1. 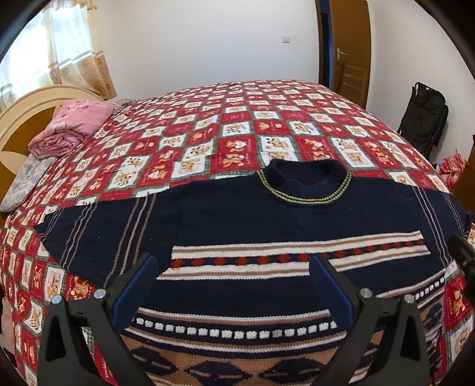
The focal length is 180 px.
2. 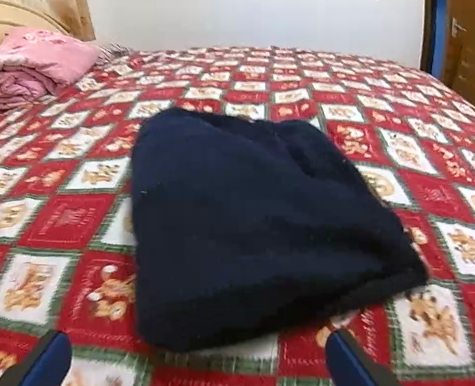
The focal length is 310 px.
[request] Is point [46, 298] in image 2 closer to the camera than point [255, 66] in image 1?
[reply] yes
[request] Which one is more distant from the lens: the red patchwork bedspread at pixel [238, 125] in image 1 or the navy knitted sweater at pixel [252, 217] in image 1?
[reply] the red patchwork bedspread
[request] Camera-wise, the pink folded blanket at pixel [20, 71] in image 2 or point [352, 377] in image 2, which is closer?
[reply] point [352, 377] in image 2
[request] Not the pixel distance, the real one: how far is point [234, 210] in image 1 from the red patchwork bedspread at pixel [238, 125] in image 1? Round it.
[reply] 33 centimetres
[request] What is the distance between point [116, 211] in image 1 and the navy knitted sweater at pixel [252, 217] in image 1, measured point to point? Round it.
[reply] 25 centimetres
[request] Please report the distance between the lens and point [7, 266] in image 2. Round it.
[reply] 25 centimetres
